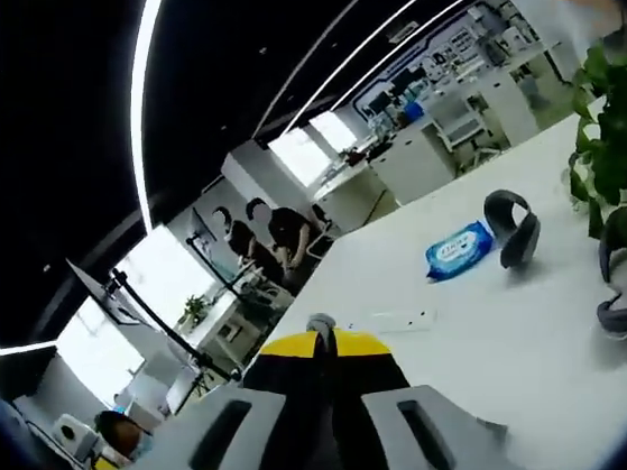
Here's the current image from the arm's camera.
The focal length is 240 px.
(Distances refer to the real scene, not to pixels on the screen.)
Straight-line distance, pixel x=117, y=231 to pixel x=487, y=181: four hundred seventy-one centimetres.
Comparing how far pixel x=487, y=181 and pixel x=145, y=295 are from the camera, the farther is pixel x=145, y=295.
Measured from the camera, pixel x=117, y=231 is three hundred nine centimetres away.
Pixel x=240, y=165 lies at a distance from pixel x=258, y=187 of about fifty-nine centimetres.
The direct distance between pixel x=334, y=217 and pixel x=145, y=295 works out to three hundred eighty-nine centimetres.
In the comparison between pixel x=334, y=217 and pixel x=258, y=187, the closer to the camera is pixel x=334, y=217.
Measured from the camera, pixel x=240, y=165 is four hundred forty-two centimetres away.
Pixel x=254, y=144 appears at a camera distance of four hundred seventy-two centimetres.
